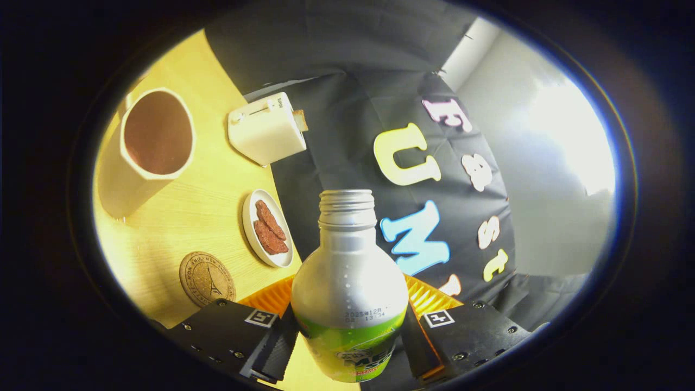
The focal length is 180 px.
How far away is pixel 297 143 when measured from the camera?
0.461 m

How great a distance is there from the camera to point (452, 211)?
775 mm

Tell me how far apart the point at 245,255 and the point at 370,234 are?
28.8cm

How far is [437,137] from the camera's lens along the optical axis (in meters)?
0.832

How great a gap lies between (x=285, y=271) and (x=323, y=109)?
31.48 inches

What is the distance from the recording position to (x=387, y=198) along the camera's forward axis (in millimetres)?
723

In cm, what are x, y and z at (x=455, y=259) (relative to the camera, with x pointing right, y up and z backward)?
(52.3, -32.7, -74.6)

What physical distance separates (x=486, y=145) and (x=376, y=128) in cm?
84.9

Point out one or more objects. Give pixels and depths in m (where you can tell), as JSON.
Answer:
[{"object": "small white plate", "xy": [267, 228], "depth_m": 0.359}, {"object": "tall white cup", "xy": [146, 149]}, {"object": "round cork coaster", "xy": [207, 280]}, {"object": "white toaster", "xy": [266, 130], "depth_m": 0.332}, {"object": "silver metal bottle", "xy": [348, 282], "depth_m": 0.074}, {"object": "wooden table", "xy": [179, 217]}]

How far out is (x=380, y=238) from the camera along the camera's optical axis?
2.289 feet

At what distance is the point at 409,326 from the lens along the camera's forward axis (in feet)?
0.223

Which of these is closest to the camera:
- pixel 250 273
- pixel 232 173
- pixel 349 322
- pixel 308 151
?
pixel 349 322

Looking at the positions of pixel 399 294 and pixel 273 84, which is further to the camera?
pixel 273 84

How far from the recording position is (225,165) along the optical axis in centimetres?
30.8

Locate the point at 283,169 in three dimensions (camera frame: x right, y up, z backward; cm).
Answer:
(-27.9, 15.7, -68.0)

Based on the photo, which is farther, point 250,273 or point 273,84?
point 273,84

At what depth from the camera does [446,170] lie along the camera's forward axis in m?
0.805

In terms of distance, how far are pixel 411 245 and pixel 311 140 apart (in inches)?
26.61
